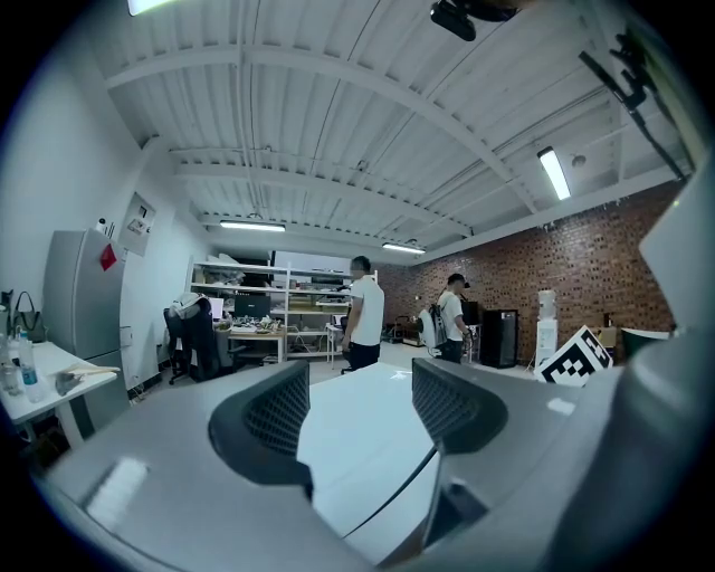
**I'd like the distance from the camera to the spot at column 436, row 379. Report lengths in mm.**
73 mm, roughly.

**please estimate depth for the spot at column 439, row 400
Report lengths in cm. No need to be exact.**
I'd estimate 7 cm.

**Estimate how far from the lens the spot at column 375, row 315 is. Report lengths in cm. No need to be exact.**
Looks like 140 cm.

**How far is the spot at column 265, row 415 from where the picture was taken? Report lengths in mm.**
I'd say 50 mm.

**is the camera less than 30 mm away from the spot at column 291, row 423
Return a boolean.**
False

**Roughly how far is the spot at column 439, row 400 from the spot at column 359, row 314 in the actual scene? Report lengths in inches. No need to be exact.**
About 53 in, straight-line.

